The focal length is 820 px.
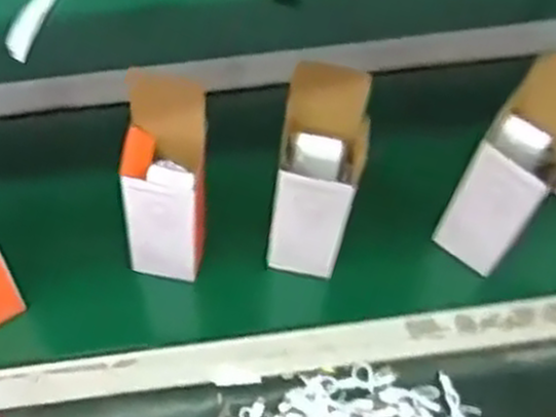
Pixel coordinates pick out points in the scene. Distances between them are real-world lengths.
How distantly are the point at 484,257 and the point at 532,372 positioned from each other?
0.384ft

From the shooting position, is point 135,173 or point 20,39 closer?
point 20,39

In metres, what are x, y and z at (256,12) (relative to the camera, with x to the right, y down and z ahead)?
(-0.028, -0.250, 1.048)

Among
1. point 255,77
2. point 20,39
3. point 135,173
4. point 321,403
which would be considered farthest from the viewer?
point 255,77

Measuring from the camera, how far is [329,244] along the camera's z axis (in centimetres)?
77.1

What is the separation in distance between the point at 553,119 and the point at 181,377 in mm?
401

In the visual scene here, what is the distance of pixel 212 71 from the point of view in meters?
0.93

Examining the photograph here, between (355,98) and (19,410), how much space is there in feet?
1.36

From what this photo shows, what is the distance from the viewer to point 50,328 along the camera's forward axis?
868mm

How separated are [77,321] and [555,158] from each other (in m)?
0.51

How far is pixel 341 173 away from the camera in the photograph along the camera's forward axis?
2.366 feet

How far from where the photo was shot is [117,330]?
2.898ft

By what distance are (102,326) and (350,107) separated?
1.251 ft

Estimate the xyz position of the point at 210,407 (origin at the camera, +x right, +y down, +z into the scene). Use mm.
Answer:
(-63, 186, 756)

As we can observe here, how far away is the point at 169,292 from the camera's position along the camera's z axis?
0.88 meters

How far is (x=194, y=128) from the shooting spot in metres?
0.68

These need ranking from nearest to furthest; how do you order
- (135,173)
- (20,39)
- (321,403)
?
(20,39) < (135,173) < (321,403)

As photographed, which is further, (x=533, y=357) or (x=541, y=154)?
(x=533, y=357)

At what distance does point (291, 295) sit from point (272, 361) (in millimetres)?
107

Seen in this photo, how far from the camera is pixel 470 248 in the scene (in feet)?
2.66

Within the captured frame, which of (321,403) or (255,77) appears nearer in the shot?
(321,403)

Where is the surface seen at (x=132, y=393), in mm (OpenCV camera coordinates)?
(-138, 175, 759)

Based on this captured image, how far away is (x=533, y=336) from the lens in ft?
2.69
